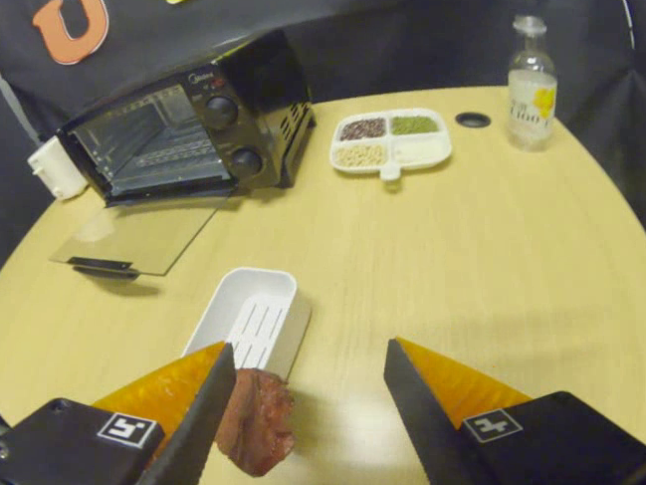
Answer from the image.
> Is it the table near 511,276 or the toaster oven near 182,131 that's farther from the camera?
the toaster oven
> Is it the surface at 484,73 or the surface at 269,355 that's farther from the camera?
the surface at 484,73
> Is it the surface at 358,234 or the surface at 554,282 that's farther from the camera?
the surface at 358,234
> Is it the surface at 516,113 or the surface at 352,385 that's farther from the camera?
the surface at 516,113
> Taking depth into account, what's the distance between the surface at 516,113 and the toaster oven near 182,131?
around 22.5 inches
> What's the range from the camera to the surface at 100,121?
around 12.8 inches
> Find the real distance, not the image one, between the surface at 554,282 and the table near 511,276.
around 1.6 inches
